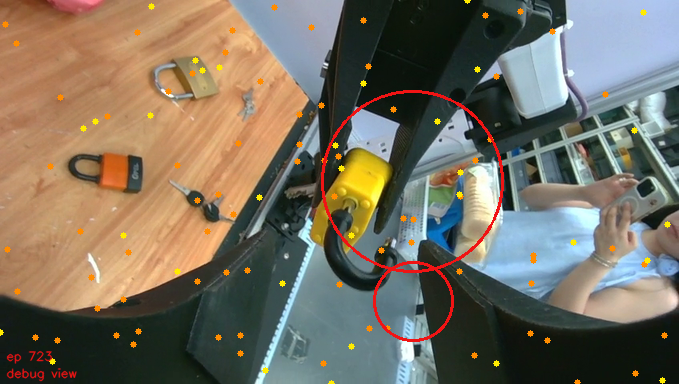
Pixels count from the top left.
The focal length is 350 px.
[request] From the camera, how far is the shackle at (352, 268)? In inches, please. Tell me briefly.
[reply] Its depth is about 5.2 inches.
